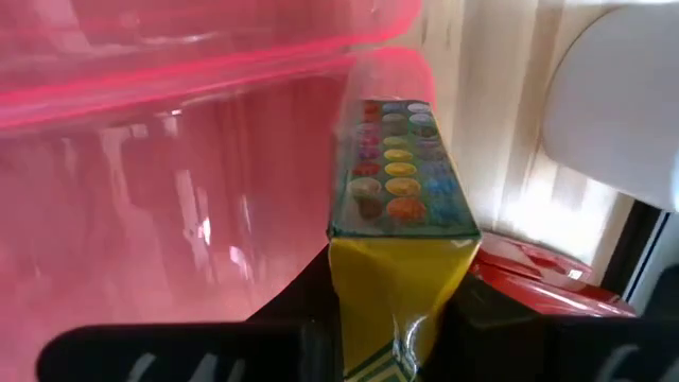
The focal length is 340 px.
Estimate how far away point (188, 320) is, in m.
0.182
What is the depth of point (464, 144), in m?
0.191
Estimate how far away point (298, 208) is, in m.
0.171
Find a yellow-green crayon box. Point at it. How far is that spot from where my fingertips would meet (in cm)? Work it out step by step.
Where the fingertips would meet: pixel (379, 250), depth ≈ 10.9 cm
Yellow-green crayon box: pixel (404, 233), depth ≈ 6.7 cm
Ahead = object depth - fingertip depth = 6.7 - 10.9 = -4.2 cm
Right of the fingertips ≈ 0.1 cm
Down from the fingertips ≈ -1.0 cm
Distance = √(ahead² + right² + down²) = √((-4.2)² + 0.1² + (-1.0)²) = 4.3 cm
